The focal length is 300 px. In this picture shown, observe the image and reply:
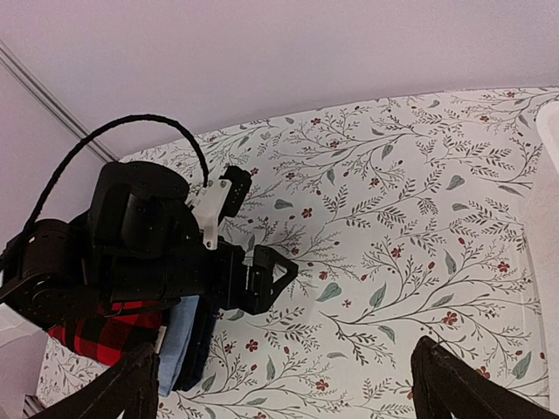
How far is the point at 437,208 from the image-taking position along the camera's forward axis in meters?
0.353

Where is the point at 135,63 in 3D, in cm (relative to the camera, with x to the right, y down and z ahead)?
(-30.1, -29.9, 51.7)

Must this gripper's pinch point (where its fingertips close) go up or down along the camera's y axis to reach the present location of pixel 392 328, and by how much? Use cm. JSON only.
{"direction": "down", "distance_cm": 8.4}

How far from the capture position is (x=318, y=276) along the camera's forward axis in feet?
1.222

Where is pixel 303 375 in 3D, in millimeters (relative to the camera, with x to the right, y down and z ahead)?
(26, 197, 311)

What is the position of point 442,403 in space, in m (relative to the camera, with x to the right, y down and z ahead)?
(0.053, 0.065, 0.074)

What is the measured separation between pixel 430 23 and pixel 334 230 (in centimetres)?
36.0

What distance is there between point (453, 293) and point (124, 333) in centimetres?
38.2

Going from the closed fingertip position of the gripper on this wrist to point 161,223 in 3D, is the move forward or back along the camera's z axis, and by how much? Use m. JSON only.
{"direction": "forward", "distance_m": 0.113}

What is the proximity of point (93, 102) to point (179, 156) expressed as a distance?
28.4 centimetres

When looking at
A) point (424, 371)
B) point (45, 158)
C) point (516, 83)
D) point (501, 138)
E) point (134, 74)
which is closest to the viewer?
point (424, 371)

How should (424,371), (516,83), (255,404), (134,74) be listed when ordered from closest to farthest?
(424,371) < (255,404) < (516,83) < (134,74)

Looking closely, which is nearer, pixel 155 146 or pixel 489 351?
pixel 489 351

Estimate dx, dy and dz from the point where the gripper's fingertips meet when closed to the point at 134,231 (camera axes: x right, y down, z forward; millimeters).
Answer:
(-109, -35, 107)

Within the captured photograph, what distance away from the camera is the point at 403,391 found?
25.8cm

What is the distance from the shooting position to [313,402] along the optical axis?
289 millimetres

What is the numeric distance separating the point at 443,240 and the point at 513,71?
36.2cm

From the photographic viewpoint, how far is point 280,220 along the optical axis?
0.444 m

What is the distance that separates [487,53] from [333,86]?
0.293 meters

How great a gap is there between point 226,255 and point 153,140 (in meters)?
0.574

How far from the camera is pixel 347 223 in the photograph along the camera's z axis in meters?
0.397

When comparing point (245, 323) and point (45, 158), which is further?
point (45, 158)

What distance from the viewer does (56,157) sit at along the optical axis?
2.122 ft

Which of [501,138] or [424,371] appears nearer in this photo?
[424,371]

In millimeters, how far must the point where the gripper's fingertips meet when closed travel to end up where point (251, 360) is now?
291

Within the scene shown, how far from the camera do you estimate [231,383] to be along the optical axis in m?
0.336

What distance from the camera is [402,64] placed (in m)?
0.441
